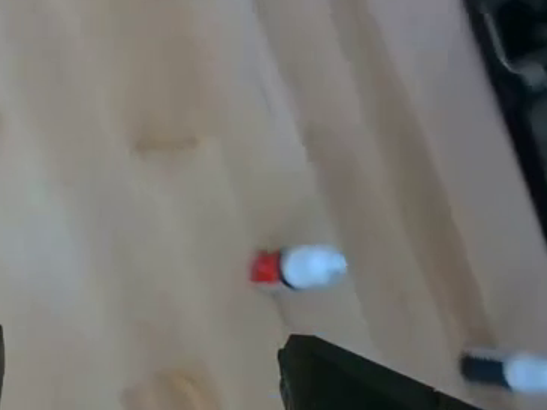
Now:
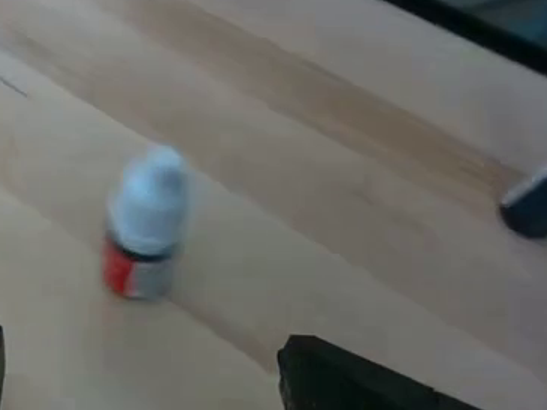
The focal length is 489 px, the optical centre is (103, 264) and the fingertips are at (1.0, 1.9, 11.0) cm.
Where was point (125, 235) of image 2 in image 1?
[288, 272]
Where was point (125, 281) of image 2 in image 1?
[263, 281]
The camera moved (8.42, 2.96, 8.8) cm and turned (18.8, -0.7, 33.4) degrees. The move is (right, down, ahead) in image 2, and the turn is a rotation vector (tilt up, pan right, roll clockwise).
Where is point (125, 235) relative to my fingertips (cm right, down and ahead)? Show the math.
In image 1: (288, 272)
Lens distortion: small
Corrected for the turn = (288, 272) rotated by (-18.8, 0.7, -33.4) degrees = (318, 318)
Disparity in x = 318 - 125 = 193 px
Pixels from centre = 318 - 103 = 215 px
Depth = (focal length * move right - pixels from centre * move ahead) / disparity = (489 * 8.42 - 215 * 8.8) / 193 = (4117.38 - 1892) / 193 = 2225.38 / 193 = 11.5 cm
Right of the camera = (x - centre x) * depth / focal length = (125 - 103) * 11.5 / 489 = 0.5 cm
Down from the camera = (y - centre y) * depth / focal length = (235 - 264) * 11.5 / 489 = -0.7 cm
From the fingertips = (right, down, depth) - fingertips = (0.5, -0.7, 11.5) - (1.0, 1.9, 11.0) = (-0.5, -2.6, 0.5) cm
Would closing now pinch that exact spot? no
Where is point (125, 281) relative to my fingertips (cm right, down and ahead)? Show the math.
In image 1: (263, 281)
Lens distortion: small
Corrected for the turn = (263, 281) rotated by (-18.8, 0.7, -33.4) degrees = (304, 340)
Disparity in x = 304 - 125 = 179 px
Pixels from centre = 304 - 103 = 201 px
Depth = (focal length * move right - pixels from centre * move ahead) / disparity = (489 * 8.42 - 201 * 8.8) / 179 = (4117.38 - 1768.8) / 179 = 2348.58 / 179 = 13.1 cm
Right of the camera = (x - centre x) * depth / focal length = (125 - 103) * 13.1 / 489 = 0.6 cm
Down from the camera = (y - centre y) * depth / focal length = (281 - 264) * 13.1 / 489 = 0.5 cm
From the fingertips = (right, down, depth) - fingertips = (0.6, 0.5, 13.1) - (1.0, 1.9, 11.0) = (-0.4, -1.4, 2.1) cm
Would closing now pinch that exact spot? no
